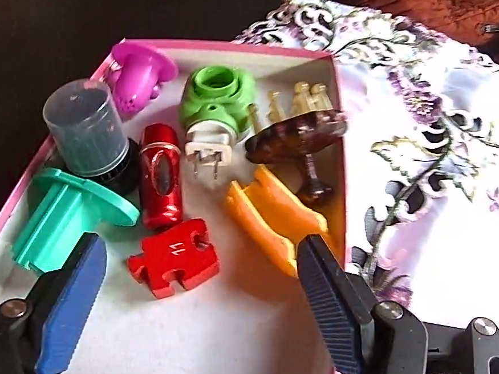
With y measured downward from the top of the image, whose center has the lower y number, the green plug adapter or the red cylinder seen at <161, 175>? -> the green plug adapter
Which of the red cylinder seen at <161, 175> or the green plug adapter survives longer if the picture is cropped downward from its top? -> the red cylinder
